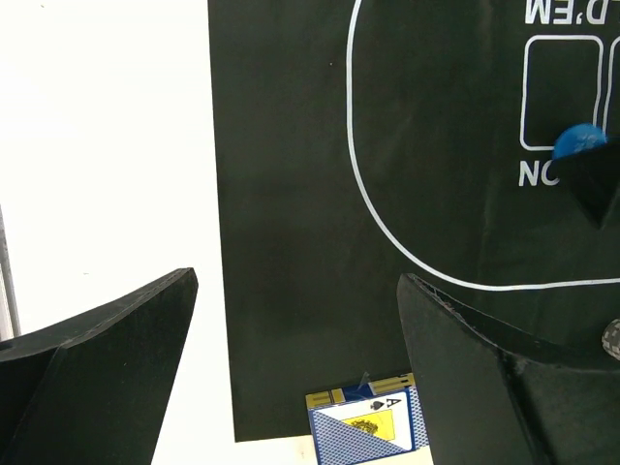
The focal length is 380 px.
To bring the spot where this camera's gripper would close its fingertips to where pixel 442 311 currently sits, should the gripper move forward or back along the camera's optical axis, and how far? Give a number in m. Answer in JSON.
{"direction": "back", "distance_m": 0.048}

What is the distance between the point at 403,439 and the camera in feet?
1.116

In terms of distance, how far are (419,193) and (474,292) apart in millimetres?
106

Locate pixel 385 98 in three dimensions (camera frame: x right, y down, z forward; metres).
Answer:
(0.063, -0.113, 0.310)

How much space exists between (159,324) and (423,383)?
8.3 cm

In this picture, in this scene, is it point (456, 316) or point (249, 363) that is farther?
point (249, 363)

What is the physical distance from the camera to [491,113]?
321mm

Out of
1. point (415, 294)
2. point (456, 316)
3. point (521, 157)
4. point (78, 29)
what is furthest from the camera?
point (521, 157)

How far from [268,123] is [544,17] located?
0.247 m

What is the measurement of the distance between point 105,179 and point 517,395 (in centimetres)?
31.0

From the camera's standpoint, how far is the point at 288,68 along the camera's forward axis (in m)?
0.297

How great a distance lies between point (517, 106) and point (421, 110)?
0.086 meters

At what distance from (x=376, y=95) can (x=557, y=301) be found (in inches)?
10.14

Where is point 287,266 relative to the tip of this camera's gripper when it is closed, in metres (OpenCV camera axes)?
(-0.013, 0.008, 0.173)

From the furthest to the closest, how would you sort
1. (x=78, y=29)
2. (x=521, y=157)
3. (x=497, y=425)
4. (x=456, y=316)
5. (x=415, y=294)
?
(x=521, y=157), (x=78, y=29), (x=415, y=294), (x=456, y=316), (x=497, y=425)

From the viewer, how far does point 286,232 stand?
318mm

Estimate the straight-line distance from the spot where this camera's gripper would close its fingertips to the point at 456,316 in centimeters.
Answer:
6.7

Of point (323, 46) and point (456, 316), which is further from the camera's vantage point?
point (323, 46)

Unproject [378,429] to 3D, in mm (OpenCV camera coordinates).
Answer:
(62, 171, 335)

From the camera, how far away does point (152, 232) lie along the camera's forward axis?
306 mm

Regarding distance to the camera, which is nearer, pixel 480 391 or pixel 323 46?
pixel 480 391

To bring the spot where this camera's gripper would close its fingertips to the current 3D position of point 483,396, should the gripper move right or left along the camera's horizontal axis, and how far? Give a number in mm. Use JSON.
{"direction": "right", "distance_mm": 41}

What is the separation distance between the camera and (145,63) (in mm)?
285

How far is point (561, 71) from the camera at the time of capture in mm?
322

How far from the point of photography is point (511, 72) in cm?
31.8

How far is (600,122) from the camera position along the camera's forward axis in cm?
33.4

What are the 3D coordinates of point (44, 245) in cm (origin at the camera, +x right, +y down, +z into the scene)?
(-20.9, 0.7, 29.8)
